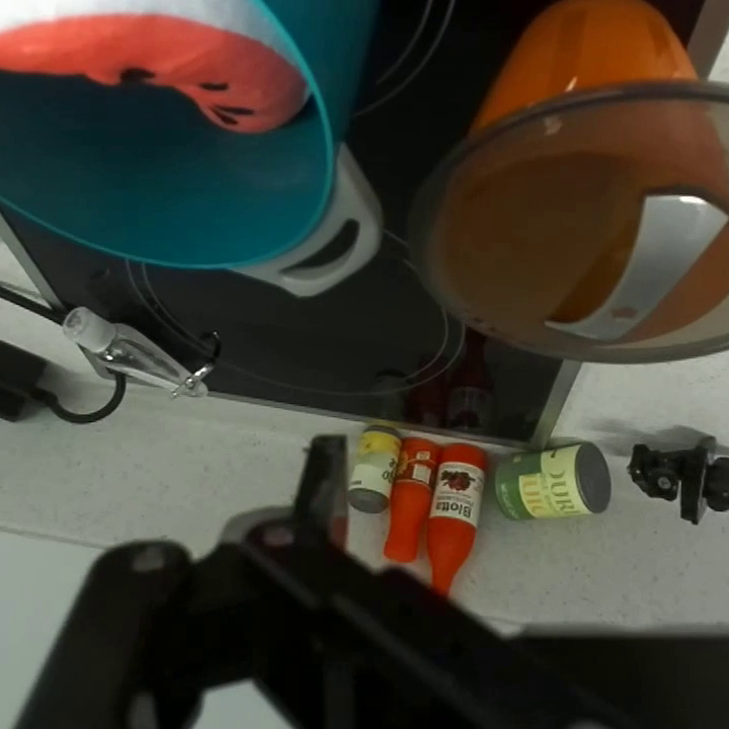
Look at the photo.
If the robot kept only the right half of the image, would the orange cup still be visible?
yes

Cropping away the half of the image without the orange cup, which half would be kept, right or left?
right

